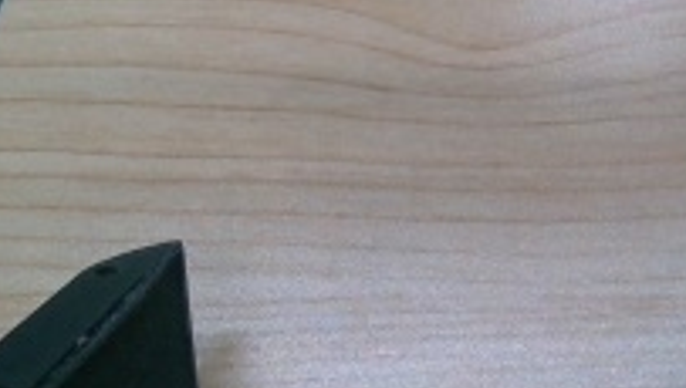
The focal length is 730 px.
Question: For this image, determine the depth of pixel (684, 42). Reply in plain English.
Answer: I'd estimate 12.7 centimeters.

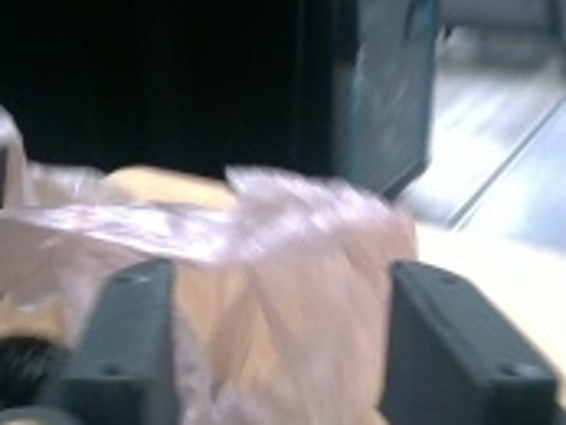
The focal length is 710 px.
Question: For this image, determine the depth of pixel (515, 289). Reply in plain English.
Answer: I'd estimate 49.8 centimeters.

